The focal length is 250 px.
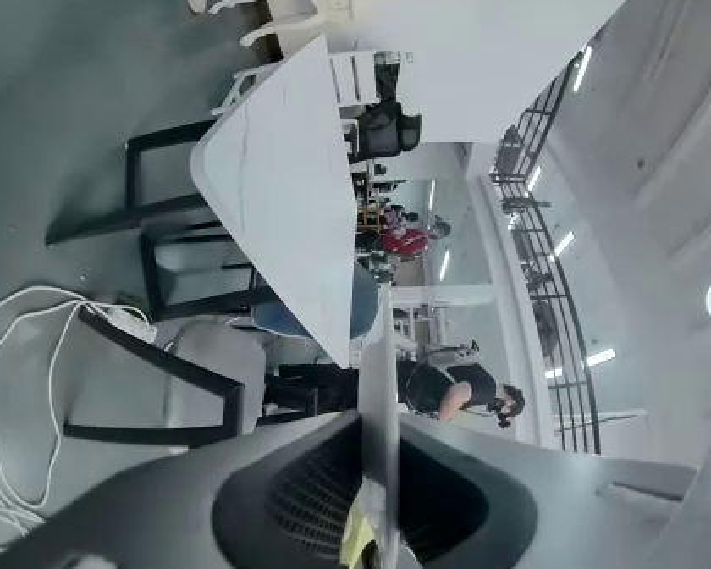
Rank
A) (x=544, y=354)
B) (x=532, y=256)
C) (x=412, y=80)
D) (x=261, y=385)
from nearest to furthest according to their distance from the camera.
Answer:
1. (x=261, y=385)
2. (x=412, y=80)
3. (x=544, y=354)
4. (x=532, y=256)

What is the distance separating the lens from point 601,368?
12.608 ft

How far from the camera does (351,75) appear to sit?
1254 mm

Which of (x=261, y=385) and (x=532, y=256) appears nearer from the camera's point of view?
(x=261, y=385)

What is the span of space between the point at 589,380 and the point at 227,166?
4292mm

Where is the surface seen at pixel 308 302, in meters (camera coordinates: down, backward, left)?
(0.031, -0.447, 0.082)

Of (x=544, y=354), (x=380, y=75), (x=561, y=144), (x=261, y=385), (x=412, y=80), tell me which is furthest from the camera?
(x=561, y=144)

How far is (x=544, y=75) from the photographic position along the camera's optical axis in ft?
4.914

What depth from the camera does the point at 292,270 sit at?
0.371 m

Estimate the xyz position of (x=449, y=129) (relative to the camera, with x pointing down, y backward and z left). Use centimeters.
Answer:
(-147.5, -212.6, -87.0)

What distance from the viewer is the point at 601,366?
384.3cm

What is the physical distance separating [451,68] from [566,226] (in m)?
5.481

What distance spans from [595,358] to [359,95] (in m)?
6.409

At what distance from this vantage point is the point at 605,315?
384.4cm

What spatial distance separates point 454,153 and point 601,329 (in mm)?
4879

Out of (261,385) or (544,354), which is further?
(544,354)

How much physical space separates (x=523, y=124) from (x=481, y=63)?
9.969ft

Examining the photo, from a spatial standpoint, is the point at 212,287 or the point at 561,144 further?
the point at 561,144

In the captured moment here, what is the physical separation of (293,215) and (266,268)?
0.127 meters

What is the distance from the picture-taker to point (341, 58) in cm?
115.5

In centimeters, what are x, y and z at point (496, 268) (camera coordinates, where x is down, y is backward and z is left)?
(-23.9, -336.8, -202.3)

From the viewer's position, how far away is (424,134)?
219.0cm

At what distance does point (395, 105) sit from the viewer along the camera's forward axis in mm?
1494
